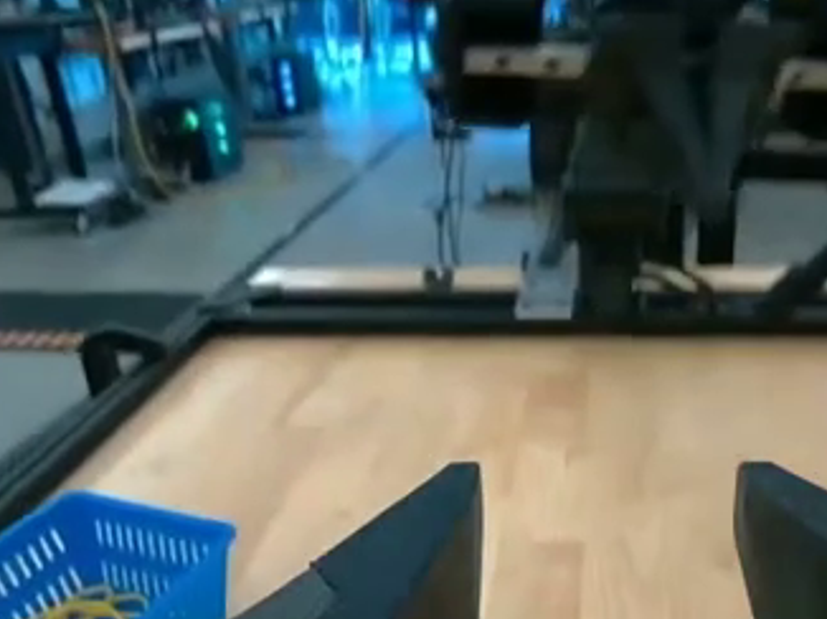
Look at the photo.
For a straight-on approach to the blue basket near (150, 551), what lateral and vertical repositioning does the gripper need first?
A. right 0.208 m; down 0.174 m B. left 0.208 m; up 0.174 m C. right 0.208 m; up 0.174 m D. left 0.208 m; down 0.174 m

D

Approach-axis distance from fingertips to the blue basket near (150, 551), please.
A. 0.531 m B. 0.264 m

B

